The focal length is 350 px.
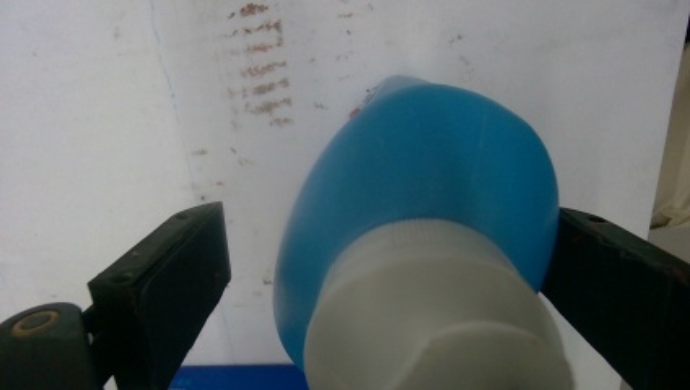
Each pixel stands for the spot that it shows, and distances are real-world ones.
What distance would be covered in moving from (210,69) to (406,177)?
194mm

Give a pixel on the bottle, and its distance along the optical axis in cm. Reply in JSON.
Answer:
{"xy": [432, 171], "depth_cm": 5.8}

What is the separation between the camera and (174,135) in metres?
0.23

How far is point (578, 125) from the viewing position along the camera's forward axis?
8.55 inches

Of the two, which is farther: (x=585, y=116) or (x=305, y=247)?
(x=585, y=116)

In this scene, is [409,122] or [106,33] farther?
[106,33]

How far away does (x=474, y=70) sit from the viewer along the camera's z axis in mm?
214

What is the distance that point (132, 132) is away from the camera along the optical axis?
9.13 inches

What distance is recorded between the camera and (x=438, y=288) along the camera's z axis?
4.1 cm

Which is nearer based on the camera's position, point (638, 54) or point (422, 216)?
point (422, 216)

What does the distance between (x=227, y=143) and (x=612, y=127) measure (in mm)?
243

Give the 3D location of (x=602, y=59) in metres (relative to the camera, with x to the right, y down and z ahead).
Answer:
(0.153, -0.081, 0.206)

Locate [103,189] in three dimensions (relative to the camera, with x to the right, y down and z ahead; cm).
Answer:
(-16.8, -0.4, 24.5)

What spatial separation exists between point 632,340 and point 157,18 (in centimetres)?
25.9

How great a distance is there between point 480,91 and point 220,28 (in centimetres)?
16.2

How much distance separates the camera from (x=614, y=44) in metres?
0.20

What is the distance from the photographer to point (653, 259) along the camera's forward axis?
6.4 centimetres

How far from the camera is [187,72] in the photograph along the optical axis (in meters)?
0.22
